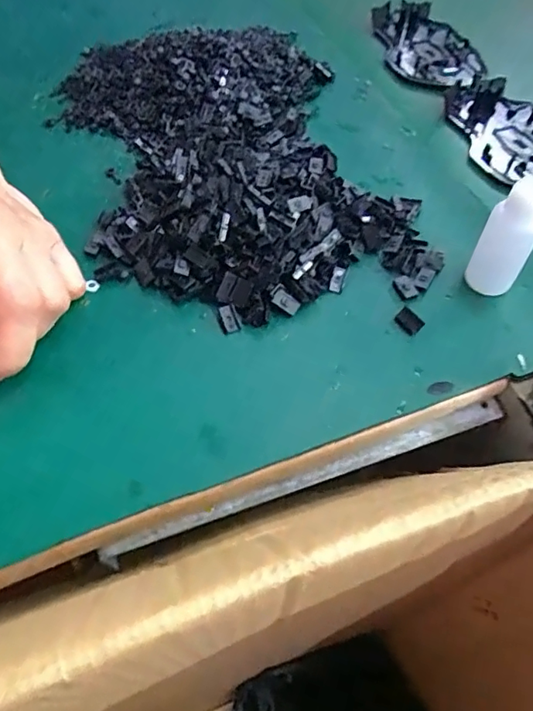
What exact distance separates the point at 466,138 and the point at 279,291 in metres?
0.19

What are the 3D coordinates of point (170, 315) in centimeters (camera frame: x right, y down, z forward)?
(-4.8, -2.0, 26.8)

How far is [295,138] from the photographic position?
330 millimetres

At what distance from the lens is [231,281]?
0.26m

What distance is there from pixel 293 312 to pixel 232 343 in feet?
0.11

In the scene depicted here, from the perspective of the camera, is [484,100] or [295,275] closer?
[295,275]

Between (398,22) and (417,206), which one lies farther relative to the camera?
(398,22)

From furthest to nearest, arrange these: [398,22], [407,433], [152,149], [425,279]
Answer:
[398,22]
[152,149]
[425,279]
[407,433]

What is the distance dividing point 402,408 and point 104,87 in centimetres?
29.6

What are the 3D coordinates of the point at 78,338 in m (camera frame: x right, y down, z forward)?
(-0.092, -0.008, 0.263)

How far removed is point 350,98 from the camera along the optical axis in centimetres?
36.9

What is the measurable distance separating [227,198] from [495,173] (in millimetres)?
180

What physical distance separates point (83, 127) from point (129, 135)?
0.115ft

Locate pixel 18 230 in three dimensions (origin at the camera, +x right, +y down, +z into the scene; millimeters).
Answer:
(-115, -58, 247)

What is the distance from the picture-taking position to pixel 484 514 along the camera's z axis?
0.17 metres

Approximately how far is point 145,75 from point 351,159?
0.492 feet

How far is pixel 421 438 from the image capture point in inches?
9.77

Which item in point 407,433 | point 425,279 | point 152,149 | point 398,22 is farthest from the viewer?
point 398,22

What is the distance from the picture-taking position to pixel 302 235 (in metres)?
0.27

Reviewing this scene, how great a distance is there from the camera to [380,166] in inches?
13.32

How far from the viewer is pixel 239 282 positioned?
26.2 centimetres

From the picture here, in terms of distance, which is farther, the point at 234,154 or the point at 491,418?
the point at 234,154

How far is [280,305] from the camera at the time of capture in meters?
0.26
